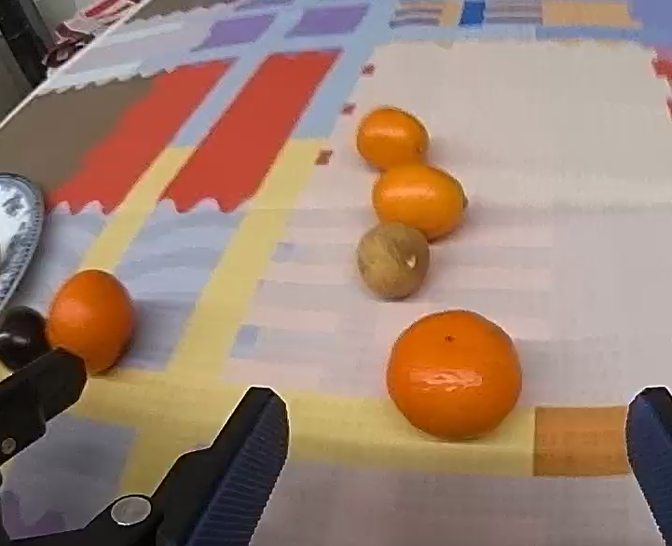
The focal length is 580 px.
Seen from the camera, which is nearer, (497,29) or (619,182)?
(619,182)

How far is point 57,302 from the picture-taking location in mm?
211

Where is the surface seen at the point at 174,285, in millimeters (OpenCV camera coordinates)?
(-74, 6, 256)

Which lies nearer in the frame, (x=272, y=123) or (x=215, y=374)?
(x=215, y=374)

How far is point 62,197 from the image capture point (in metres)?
0.338

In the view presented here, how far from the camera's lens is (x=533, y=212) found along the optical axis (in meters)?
0.236

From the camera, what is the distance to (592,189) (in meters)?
0.238

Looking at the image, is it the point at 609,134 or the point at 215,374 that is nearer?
the point at 215,374

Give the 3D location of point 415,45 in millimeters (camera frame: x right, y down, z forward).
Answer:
(51, -159, 378)

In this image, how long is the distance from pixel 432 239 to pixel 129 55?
0.407 meters

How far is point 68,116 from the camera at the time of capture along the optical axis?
1.421ft

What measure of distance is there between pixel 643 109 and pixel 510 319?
16.5 cm

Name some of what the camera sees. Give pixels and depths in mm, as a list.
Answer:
- patchwork cloth (636, 175): 238 mm
- brown kiwi (393, 261): 206 mm

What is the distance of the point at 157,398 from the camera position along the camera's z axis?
0.699 feet

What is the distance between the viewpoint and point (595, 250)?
0.702ft

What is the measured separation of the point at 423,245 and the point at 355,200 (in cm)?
6.4

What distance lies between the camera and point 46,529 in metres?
0.182

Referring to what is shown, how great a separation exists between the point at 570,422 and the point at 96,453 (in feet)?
0.564
